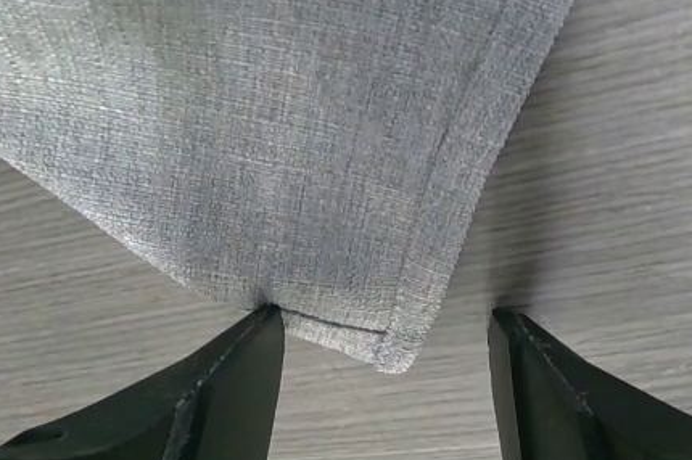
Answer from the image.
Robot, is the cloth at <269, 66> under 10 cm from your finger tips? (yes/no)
Yes.

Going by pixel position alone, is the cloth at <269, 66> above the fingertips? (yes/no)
Yes.

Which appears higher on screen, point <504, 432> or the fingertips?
The fingertips.

